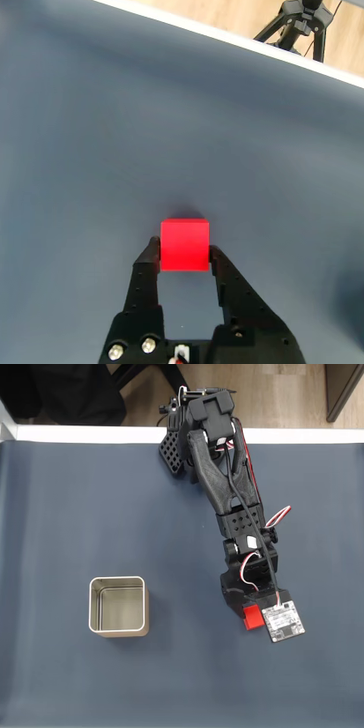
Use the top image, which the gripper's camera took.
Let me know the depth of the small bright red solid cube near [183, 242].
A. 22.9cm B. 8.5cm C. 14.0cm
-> C.
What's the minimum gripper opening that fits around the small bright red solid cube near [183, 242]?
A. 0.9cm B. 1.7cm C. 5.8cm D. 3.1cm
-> D.
